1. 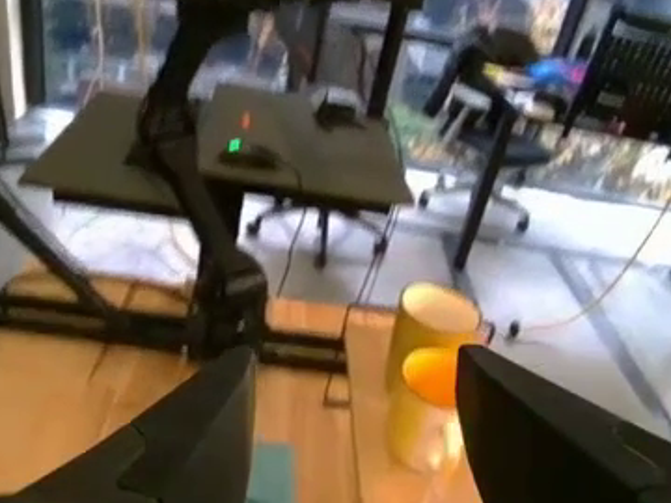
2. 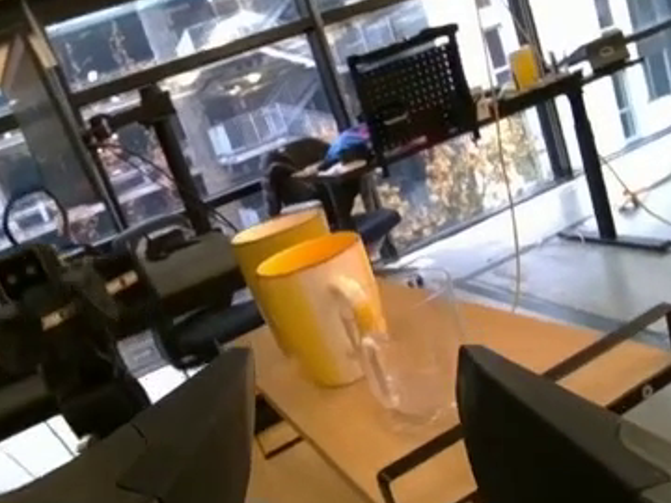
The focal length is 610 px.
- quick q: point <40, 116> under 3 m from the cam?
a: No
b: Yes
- b
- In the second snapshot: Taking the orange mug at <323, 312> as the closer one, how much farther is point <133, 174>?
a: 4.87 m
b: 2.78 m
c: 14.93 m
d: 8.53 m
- b
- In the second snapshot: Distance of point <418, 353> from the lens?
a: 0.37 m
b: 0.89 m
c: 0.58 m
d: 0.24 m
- a
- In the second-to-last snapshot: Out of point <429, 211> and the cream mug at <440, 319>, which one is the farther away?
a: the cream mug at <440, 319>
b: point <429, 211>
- b
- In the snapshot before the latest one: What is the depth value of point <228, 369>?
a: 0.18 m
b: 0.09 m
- b
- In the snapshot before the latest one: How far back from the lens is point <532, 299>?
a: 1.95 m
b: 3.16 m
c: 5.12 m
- b
